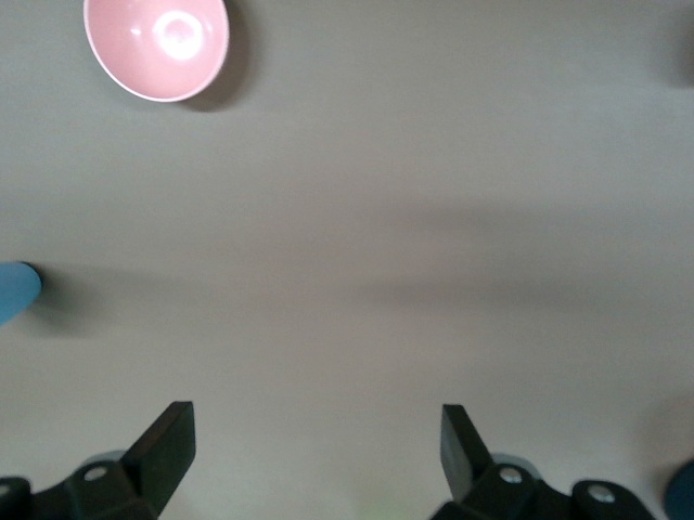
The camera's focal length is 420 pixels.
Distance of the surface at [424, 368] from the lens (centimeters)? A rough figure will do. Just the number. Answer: 56
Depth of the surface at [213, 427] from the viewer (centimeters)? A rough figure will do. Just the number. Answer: 60
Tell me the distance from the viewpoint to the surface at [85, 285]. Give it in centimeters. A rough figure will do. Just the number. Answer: 54
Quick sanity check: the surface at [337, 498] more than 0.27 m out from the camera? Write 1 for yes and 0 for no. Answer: 1
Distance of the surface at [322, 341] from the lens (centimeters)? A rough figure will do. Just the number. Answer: 55
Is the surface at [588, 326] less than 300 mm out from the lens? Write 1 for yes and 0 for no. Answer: 0
